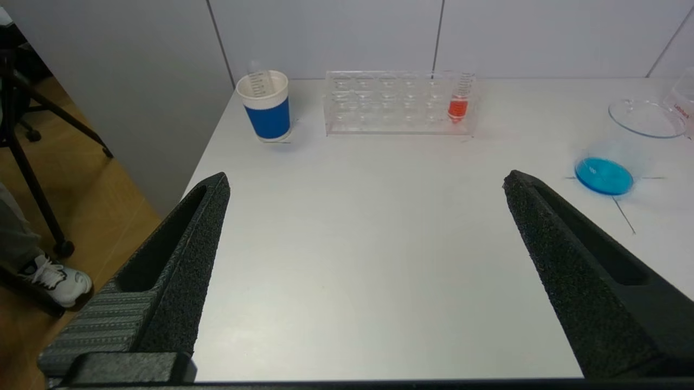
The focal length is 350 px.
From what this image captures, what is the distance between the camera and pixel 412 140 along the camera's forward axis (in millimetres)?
566

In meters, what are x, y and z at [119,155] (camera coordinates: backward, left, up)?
(-1.011, 0.654, 0.108)

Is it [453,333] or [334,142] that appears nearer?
[453,333]

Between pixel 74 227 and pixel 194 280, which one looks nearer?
pixel 194 280

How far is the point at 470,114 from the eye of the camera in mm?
573

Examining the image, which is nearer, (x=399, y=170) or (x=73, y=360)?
(x=73, y=360)

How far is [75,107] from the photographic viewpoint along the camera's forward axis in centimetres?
211.0

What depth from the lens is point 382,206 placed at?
47.6 centimetres

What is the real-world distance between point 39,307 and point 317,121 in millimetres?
1274

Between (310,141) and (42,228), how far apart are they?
1.58 meters

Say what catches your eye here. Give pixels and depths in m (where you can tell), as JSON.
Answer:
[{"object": "glass beaker", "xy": [612, 168]}, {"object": "blue-and-white paper cup", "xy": [265, 105], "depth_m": 0.525}]

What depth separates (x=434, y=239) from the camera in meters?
0.44

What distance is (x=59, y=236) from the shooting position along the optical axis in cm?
141.4

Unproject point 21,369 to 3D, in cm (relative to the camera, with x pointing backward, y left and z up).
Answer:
(-111.3, 102.8, -56.7)

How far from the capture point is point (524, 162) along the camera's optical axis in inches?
20.34

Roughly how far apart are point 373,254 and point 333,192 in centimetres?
11.7

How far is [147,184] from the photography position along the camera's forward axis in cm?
111.2

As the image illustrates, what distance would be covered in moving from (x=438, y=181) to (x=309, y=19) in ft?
1.22
